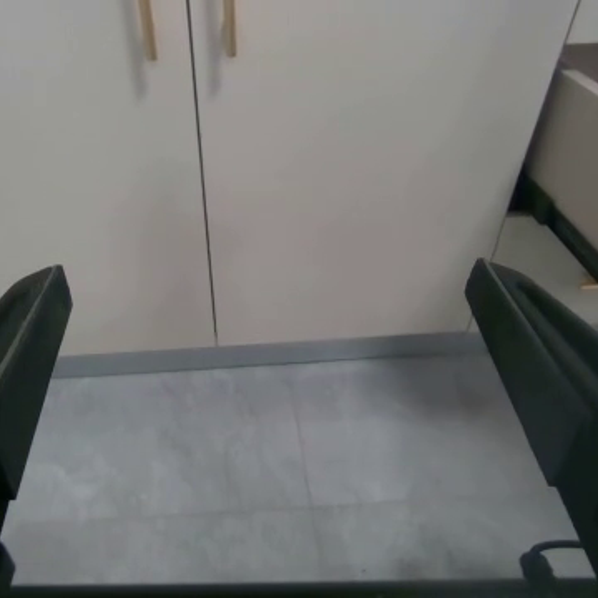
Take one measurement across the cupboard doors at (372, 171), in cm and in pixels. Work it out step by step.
Actual size ≈ 40.9 cm
Opposite edges: (203, 171), (517, 171)
Size in pixels = 517 - 203 = 314 px
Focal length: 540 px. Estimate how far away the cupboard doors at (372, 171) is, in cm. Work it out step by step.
Distance = focal length × actual size / size in pixels = 540 × 40.9 / 314 = 70.3 cm
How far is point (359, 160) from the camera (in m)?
0.675
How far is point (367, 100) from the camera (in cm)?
62.1
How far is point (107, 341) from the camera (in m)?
0.868
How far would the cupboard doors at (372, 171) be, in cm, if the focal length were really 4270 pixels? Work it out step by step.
Distance = focal length × actual size / size in pixels = 4270 × 40.9 / 314 = 556.2 cm
